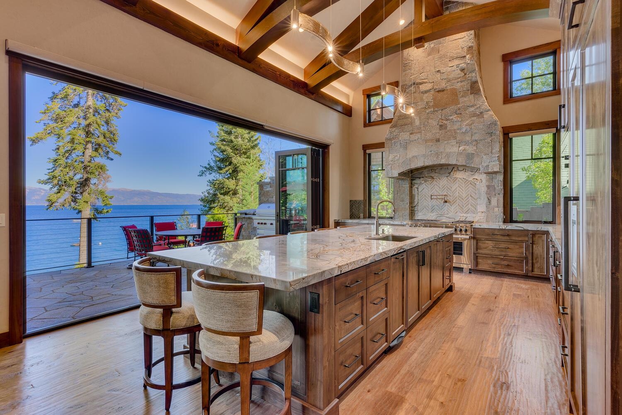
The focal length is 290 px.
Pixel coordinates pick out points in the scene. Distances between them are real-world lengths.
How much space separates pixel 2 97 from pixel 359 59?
15.3 feet

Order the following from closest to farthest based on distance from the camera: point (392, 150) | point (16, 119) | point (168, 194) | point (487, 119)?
1. point (16, 119)
2. point (487, 119)
3. point (392, 150)
4. point (168, 194)

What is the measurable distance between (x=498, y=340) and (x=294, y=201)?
417 centimetres

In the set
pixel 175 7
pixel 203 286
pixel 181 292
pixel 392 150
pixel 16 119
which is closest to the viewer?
pixel 203 286

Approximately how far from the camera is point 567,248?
1425 mm

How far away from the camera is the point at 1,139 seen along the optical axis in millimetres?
2348

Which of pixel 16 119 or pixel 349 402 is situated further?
pixel 16 119

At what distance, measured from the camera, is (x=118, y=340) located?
8.54 feet

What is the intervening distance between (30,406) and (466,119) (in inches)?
245

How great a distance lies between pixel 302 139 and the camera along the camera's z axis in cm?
556

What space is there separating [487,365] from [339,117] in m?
5.57

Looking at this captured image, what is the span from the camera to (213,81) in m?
3.84

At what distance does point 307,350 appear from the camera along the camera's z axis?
5.21ft

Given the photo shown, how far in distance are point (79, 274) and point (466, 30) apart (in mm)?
7339

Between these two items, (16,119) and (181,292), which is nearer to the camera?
(181,292)

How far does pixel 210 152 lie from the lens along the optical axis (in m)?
13.0

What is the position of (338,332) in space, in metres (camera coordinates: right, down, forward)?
(0.16, 0.72, 1.68)

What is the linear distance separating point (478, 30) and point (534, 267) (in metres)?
4.39

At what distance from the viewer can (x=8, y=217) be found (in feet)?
7.86

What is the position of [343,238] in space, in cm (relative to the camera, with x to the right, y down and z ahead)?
(32, 30, 286)

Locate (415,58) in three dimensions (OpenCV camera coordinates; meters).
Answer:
(2.09, -2.97, 5.80)

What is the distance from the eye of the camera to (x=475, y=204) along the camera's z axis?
18.0 feet

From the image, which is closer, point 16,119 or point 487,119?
point 16,119
